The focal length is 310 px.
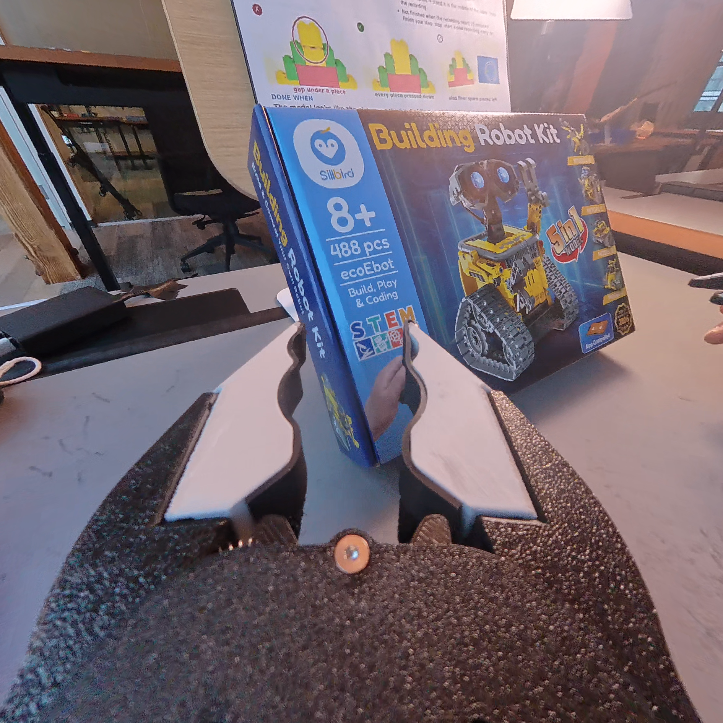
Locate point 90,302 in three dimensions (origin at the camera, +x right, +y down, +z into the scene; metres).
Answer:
(-0.312, -0.068, 0.353)

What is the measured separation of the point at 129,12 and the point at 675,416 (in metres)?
3.937

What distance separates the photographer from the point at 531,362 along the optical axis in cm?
24.8

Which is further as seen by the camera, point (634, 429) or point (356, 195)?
point (634, 429)

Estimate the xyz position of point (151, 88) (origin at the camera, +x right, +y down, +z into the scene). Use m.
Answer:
(-0.818, -1.063, 1.187)

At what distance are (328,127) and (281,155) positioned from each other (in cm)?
3.7

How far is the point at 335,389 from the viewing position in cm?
19.9

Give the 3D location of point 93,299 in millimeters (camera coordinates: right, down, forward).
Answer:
(-315, -73, 360)

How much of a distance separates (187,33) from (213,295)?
0.274m

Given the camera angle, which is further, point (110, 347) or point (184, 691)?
point (110, 347)

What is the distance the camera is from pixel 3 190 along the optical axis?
1599 mm

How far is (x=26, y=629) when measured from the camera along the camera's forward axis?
0.153 m

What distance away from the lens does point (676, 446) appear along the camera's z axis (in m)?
0.249

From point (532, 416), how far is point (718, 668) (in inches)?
6.23

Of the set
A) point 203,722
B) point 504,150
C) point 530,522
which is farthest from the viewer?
point 504,150

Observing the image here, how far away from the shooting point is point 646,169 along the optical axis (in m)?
0.756

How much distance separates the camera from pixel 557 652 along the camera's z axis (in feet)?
0.139

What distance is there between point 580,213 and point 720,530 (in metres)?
0.260

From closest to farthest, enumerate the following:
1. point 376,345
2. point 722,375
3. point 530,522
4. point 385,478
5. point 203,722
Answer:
point 203,722 < point 530,522 < point 376,345 < point 385,478 < point 722,375

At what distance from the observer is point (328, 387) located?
0.702 feet

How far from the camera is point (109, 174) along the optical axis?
3928 millimetres

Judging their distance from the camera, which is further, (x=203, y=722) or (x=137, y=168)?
(x=137, y=168)

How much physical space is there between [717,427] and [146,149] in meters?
6.212
